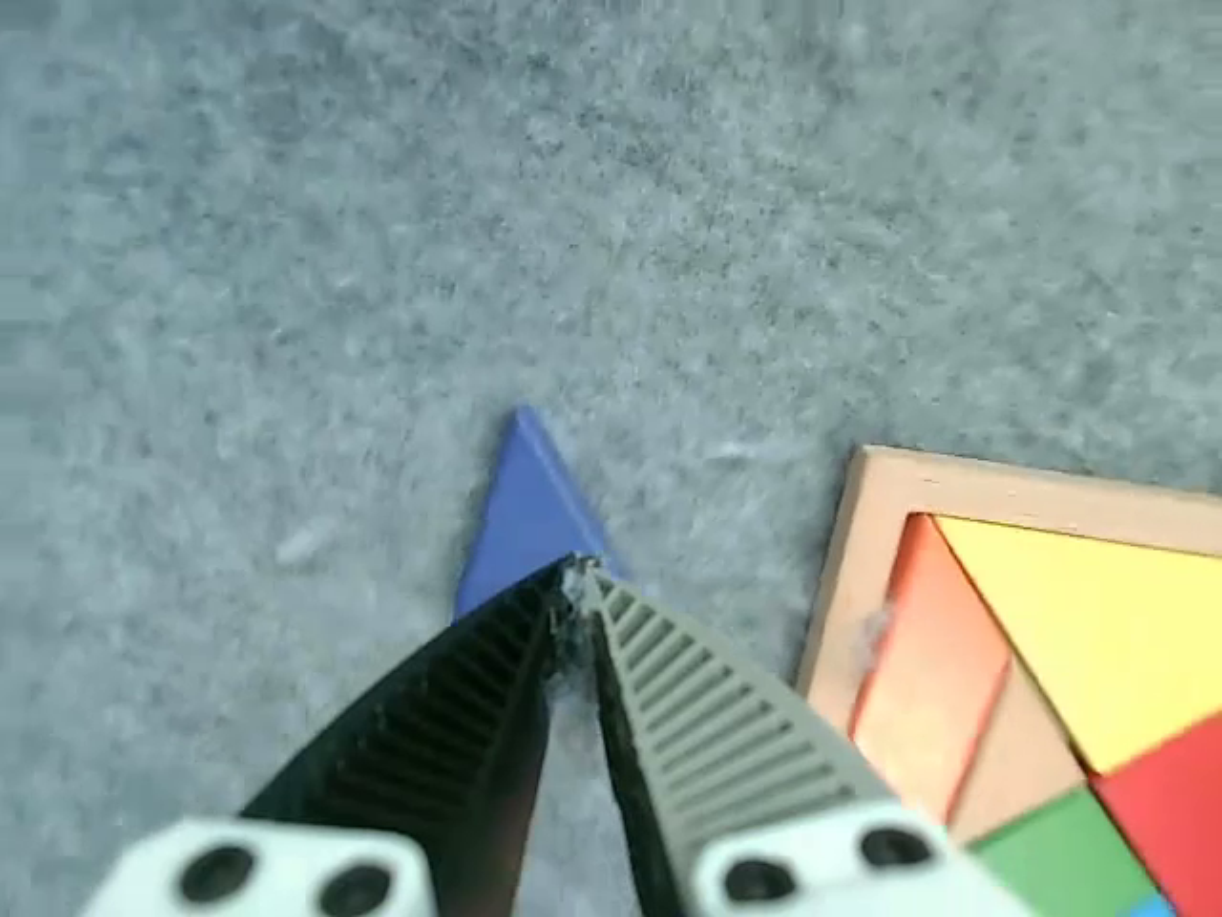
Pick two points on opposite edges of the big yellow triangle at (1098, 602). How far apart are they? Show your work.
True span ~ 3.4 cm
Edge pixels: (1020, 652), (1176, 553)
Span in the image = sqrt((1176 - 1020)**2 + (652 - 553)**2) = 185 px
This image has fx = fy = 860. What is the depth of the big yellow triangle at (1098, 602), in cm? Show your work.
Depth = focal length * true span / span in the image = 860 * 3.4 / 185 = 15.8 cm
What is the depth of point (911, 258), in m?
0.155
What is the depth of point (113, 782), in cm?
17.9
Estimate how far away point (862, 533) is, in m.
0.162
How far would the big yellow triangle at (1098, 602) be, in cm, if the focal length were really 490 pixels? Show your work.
Depth = focal length * true span / span in the image = 490 * 3.4 / 185 = 9.0 cm
